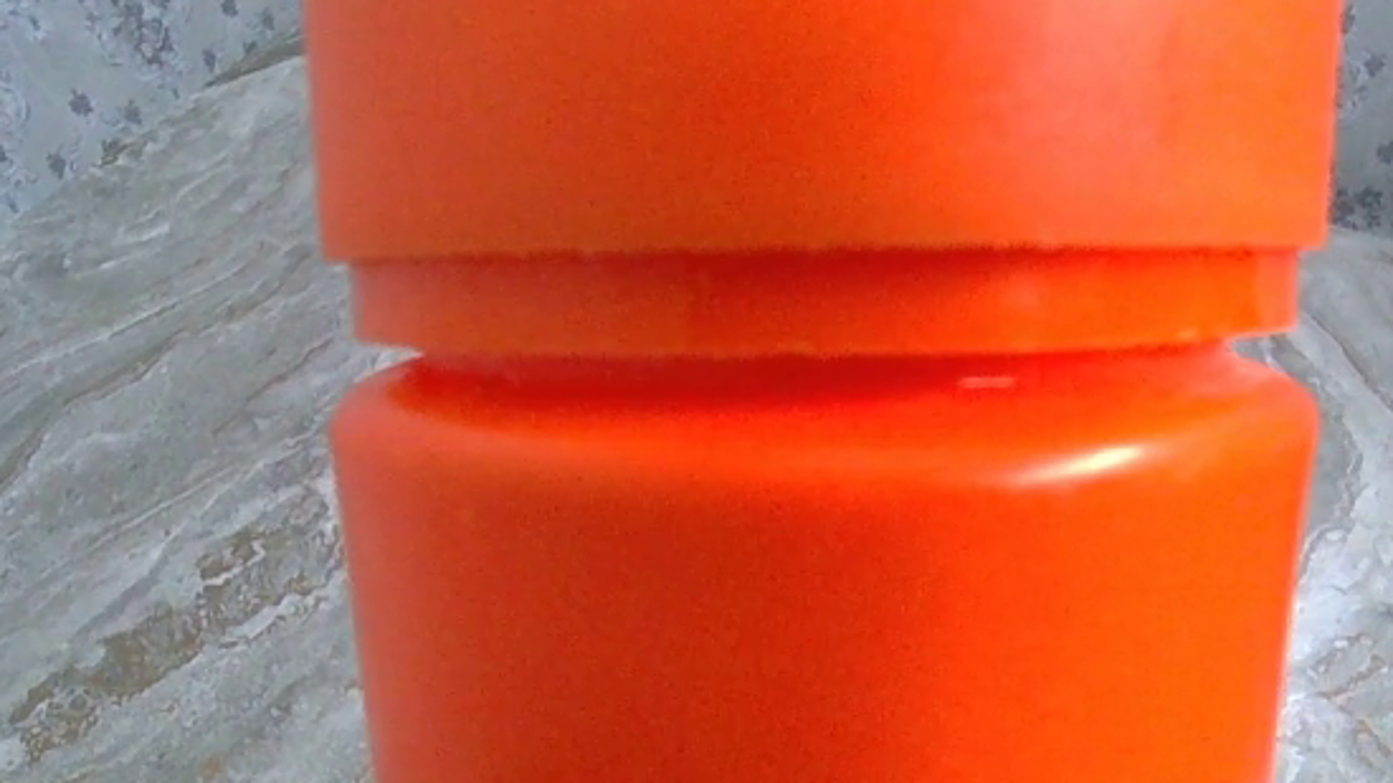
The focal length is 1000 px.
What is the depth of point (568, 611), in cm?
4.7
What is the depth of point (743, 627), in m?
0.04
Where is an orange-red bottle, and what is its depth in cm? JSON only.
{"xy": [821, 505], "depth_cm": 4.4}
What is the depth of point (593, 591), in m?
0.05
